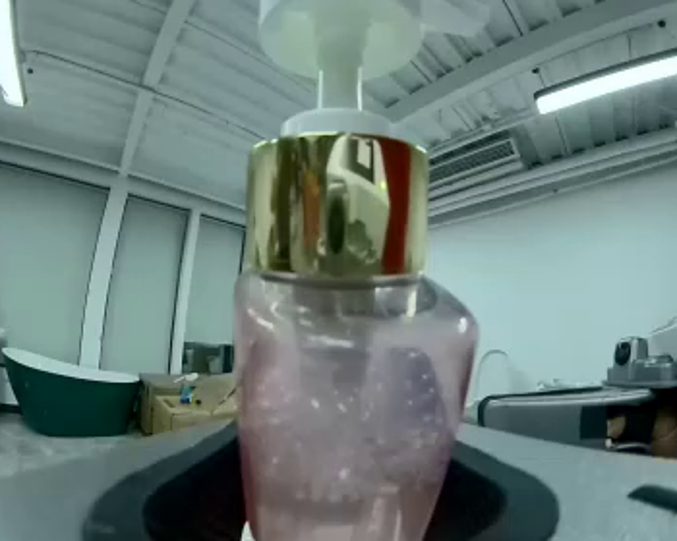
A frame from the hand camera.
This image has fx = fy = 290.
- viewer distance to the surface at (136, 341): 295.5 centimetres
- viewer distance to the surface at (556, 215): 275.5 centimetres
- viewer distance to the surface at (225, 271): 392.4 centimetres
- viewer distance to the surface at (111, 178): 284.9 centimetres
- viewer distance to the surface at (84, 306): 258.3 centimetres
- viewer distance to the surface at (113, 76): 151.8 centimetres
